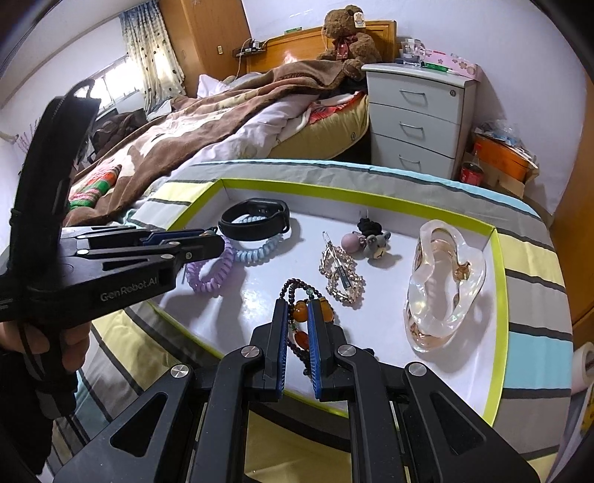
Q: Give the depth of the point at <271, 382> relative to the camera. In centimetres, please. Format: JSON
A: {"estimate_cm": 6.6}
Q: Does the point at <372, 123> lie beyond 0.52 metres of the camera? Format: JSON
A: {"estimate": true}
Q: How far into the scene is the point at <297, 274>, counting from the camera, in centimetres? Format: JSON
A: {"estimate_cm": 17.4}
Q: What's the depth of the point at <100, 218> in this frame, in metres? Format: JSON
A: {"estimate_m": 0.420}
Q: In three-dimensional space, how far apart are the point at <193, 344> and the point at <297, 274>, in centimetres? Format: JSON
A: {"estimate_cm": 9.7}
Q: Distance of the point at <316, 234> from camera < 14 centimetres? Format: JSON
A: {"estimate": false}
